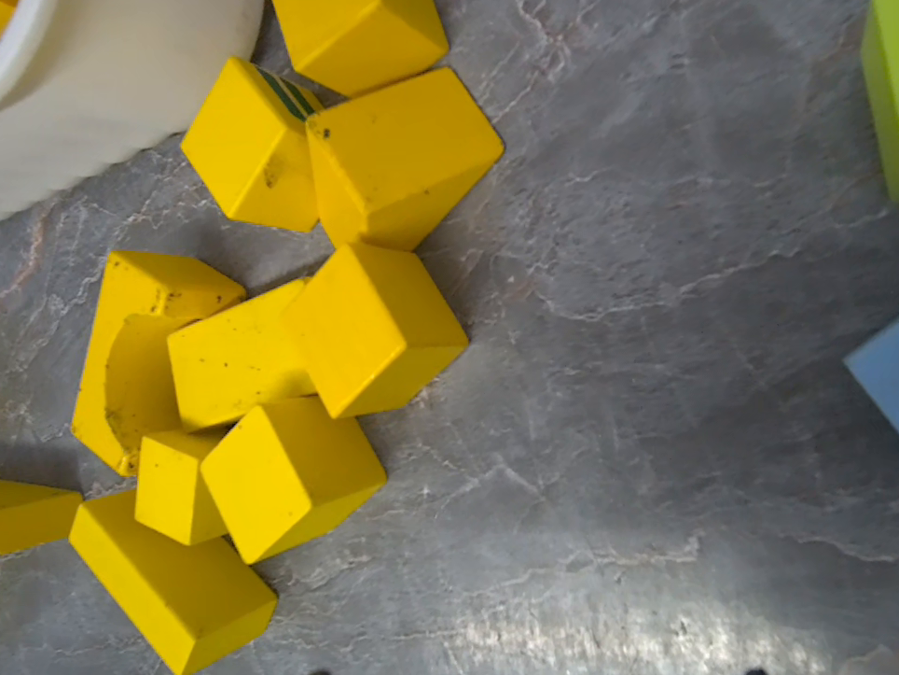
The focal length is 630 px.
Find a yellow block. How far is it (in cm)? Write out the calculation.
Position in the image: (192, 597)
Edges: (106, 498), (237, 648)
Size in pixels = sqrt((237 - 106)^2 + (648 - 498)^2) = 199 px
Physical size ≈ 6.2 cm
Depth = focal length * physical size / size in pixels = 630 * 6.2 / 199 = 19.6 cm
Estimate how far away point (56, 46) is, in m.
0.147
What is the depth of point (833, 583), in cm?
13.4
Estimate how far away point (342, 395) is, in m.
0.152
